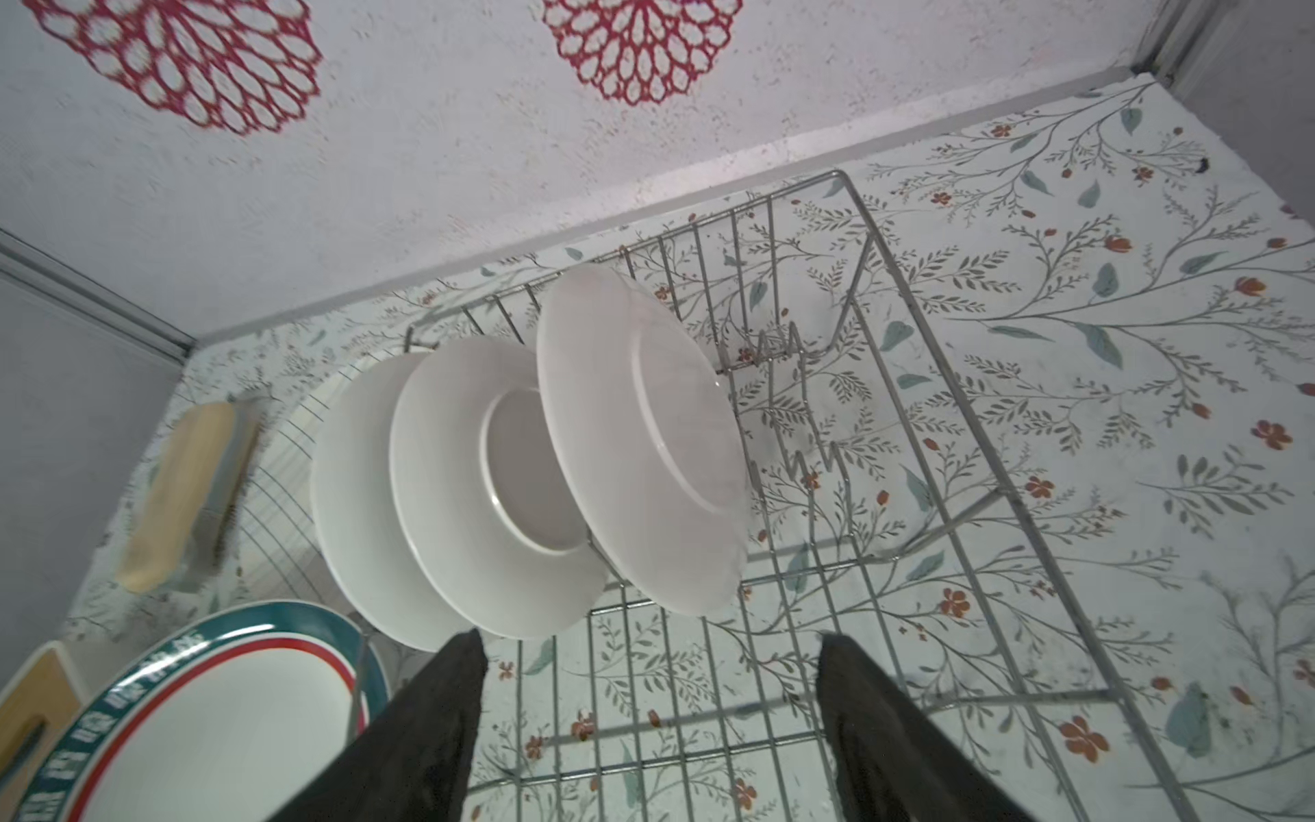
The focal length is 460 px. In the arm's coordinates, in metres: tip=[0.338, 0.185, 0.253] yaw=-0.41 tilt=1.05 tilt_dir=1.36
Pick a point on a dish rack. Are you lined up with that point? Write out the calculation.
Dish rack: at (728, 731)
Going straight down, the gripper lands at: (771, 686)
Error right in the picture ~ -0.029 m
Error up in the picture ~ -0.022 m
Picture right, in the arm's axes = (cos(yaw), sin(yaw)) = (cos(-0.41), sin(-0.41)) = (0.917, -0.399)
Picture up, in the arm's axes = (-sin(yaw), cos(yaw)) = (0.399, 0.917)
Move = error right * picture right + error up * picture up = -0.029 * (0.917, -0.399) + (-0.022) * (0.399, 0.917) = (-0.035, -0.009) m
Goal = tip + move = (0.338, 0.185) + (-0.035, -0.009) = (0.303, 0.176) m
Distance to move = sqrt((-0.035)**2 + (-0.009)**2) = 0.036 m
Lined up (within 0.02 m)? 0.036 >= 0.02, so no
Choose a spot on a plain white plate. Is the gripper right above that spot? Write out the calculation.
Plain white plate: at (490, 518)
Going straight down, the gripper lands at: (771, 686)
Error right in the picture ~ -0.118 m
Error up in the picture ~ 0.070 m
Picture right, in the arm's axes = (cos(yaw), sin(yaw)) = (cos(-0.41), sin(-0.41)) = (0.917, -0.399)
Picture up, in the arm's axes = (-sin(yaw), cos(yaw)) = (0.399, 0.917)
Move = error right * picture right + error up * picture up = -0.118 * (0.917, -0.399) + 0.070 * (0.399, 0.917) = (-0.080, 0.111) m
Goal = tip + move = (0.338, 0.185) + (-0.080, 0.111) = (0.258, 0.296) m
Distance to move = sqrt((-0.080)**2 + 0.111**2) = 0.137 m
Lined up (within 0.02 m)? 0.137 >= 0.02, so no
